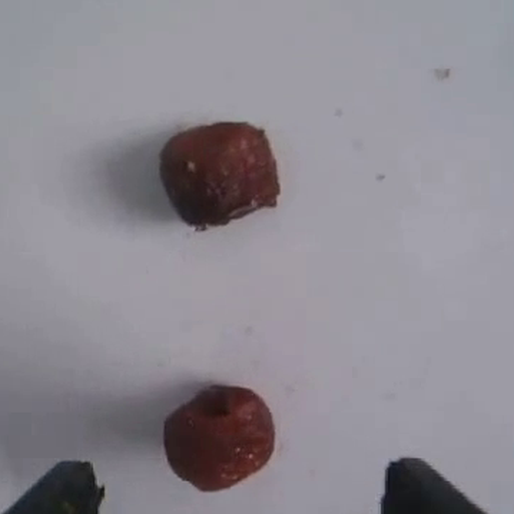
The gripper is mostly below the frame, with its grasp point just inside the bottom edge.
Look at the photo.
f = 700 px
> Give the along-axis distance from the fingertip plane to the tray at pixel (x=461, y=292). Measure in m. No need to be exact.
0.05
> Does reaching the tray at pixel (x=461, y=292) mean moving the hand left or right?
right
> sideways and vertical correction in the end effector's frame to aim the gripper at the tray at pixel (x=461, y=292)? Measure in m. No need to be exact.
right 0.05, up 0.02
